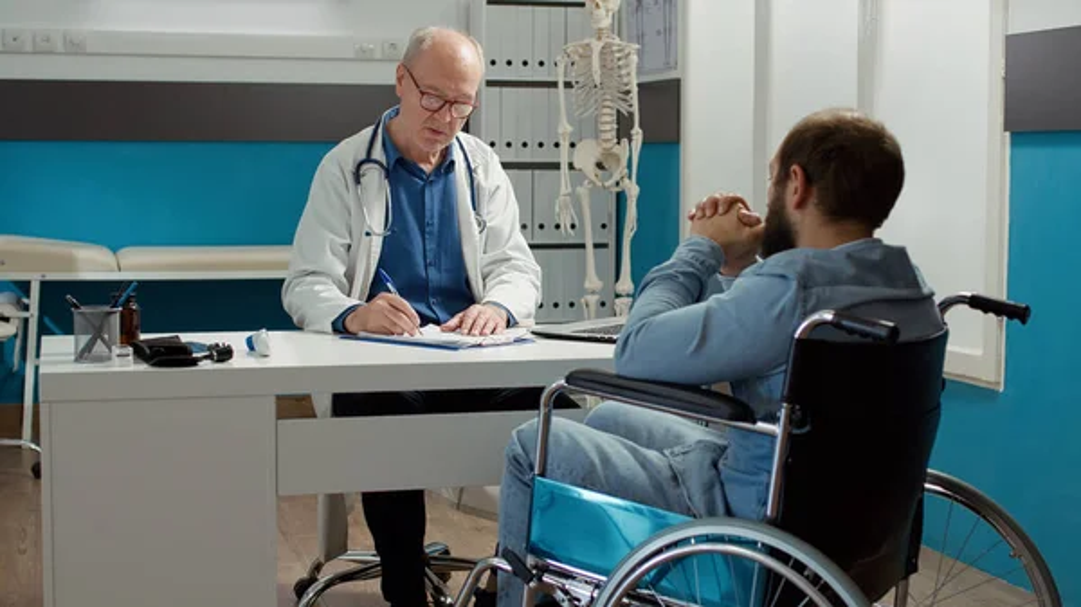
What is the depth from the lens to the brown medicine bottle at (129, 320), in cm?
212.7
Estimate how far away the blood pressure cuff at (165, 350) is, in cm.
202.1
